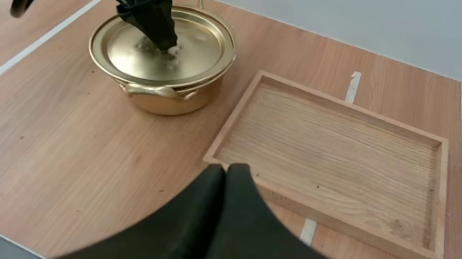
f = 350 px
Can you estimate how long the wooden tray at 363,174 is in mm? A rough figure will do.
Roughly 258 millimetres

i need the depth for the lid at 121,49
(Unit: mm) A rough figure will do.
Roughly 418 millimetres

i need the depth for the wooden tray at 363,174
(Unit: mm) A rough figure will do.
Roughly 409 millimetres

